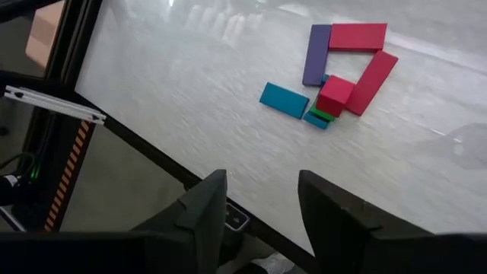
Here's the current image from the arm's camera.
width of the purple bar seen at (317, 55) in scene (centimetres)	2.5
the red cube seen at (334, 94)/the dark frame rail seen at (152, 152) closer to camera	red cube
the purple bar seen at (317, 55) size along longest axis (centimetres)	7.6
distance from camera to the purple bar seen at (317, 55) (centimetres)	30.7
